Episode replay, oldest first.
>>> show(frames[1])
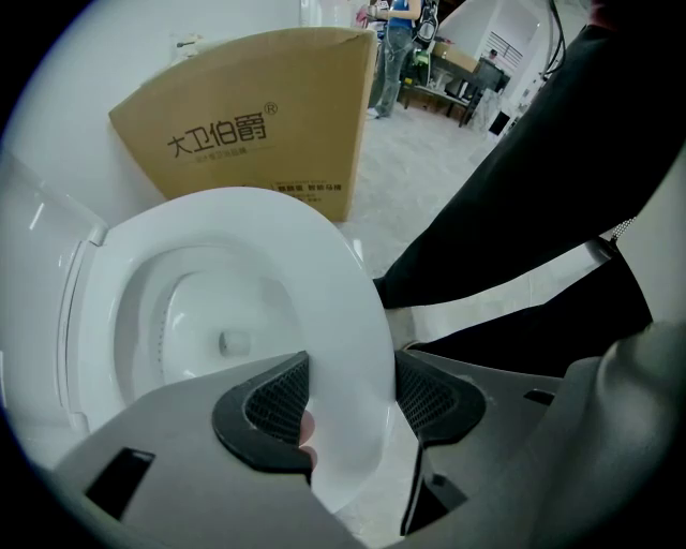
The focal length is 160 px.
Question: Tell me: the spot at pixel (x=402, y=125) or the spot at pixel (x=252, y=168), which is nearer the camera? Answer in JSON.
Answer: {"answer": "spot at pixel (x=252, y=168)"}

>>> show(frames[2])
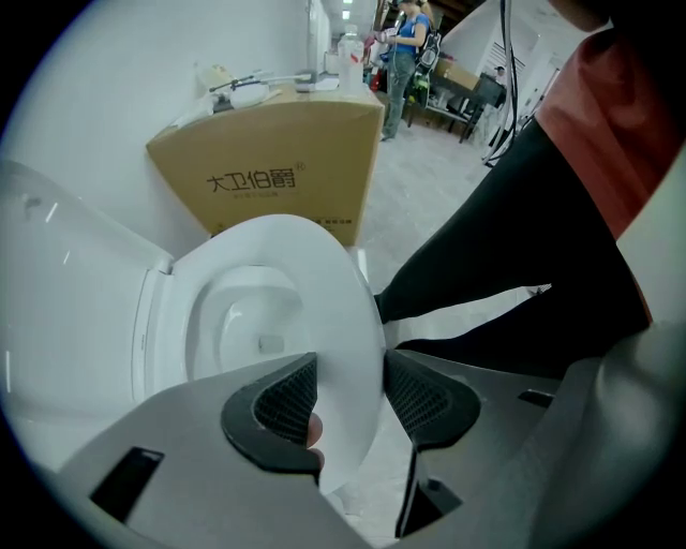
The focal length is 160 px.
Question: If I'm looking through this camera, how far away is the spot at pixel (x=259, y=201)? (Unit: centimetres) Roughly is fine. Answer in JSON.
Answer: {"answer_cm": 52}

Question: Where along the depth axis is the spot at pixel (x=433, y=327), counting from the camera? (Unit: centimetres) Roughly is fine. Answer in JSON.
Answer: {"answer_cm": 68}

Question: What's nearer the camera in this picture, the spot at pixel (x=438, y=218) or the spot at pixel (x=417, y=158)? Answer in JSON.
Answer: {"answer": "spot at pixel (x=438, y=218)"}

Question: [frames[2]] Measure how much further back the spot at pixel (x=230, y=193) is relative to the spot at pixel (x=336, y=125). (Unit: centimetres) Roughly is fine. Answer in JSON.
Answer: {"answer_cm": 16}

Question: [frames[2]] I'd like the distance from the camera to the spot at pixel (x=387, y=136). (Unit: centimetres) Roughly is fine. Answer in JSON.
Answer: {"answer_cm": 132}

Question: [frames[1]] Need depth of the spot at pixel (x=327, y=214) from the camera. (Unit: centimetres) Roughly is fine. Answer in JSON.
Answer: {"answer_cm": 61}

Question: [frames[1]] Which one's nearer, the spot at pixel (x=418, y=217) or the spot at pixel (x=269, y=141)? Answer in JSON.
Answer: {"answer": "spot at pixel (x=269, y=141)"}

